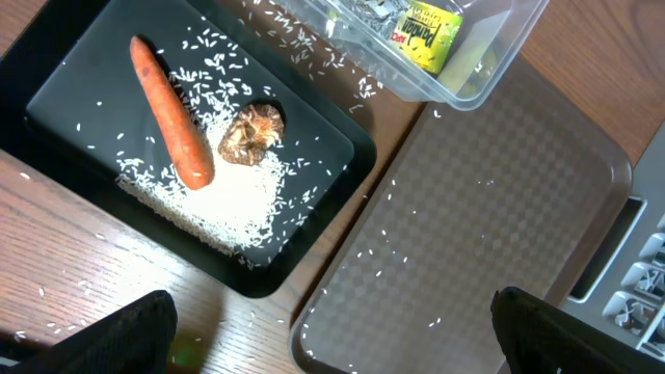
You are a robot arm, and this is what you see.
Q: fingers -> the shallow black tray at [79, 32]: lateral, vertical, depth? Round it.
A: left 21 cm; up 7 cm; forward 23 cm
